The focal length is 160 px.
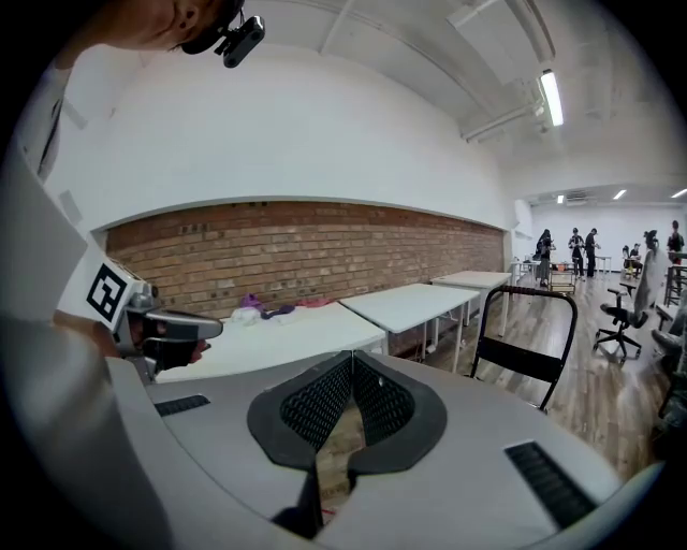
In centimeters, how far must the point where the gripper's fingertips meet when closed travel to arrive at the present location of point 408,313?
72.6

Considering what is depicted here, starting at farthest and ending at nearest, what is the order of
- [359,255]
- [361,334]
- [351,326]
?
[359,255]
[351,326]
[361,334]

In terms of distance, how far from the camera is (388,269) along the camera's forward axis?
130.5cm

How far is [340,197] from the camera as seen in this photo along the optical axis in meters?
0.955

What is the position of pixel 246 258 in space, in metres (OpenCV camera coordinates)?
(-0.616, -0.092, 0.865)

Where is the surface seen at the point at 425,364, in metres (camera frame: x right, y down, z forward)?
(0.702, 0.844, 1.308)

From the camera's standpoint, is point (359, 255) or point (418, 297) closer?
point (418, 297)

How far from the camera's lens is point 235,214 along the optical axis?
2.684 feet

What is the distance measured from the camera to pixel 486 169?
78.39 inches

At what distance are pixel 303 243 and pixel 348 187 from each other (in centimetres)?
46.5

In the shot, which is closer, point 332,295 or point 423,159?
point 332,295

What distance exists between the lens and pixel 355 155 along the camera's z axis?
978 mm

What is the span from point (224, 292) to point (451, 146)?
2720mm

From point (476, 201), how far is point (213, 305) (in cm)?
290.8

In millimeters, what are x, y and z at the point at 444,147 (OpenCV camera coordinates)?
(1108, -1472, 1441)

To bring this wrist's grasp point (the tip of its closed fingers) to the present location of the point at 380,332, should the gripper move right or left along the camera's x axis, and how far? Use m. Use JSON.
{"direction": "right", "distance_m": 0.121}

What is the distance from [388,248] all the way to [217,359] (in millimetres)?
1260

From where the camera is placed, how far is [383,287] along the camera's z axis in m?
1.293

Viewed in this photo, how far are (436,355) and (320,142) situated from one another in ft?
6.728

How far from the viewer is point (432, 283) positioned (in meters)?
1.516

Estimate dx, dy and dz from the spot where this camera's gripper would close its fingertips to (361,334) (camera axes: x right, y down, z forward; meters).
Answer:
(0.049, 0.174, 0.473)

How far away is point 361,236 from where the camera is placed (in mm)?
1185

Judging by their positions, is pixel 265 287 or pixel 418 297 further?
pixel 418 297

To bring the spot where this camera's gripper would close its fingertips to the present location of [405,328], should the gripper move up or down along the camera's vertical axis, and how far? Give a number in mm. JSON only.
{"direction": "down", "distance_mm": 168}

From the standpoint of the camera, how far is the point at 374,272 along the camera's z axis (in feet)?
4.093

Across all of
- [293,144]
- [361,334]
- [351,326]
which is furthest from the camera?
[293,144]

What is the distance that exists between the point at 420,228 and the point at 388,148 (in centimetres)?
76.6
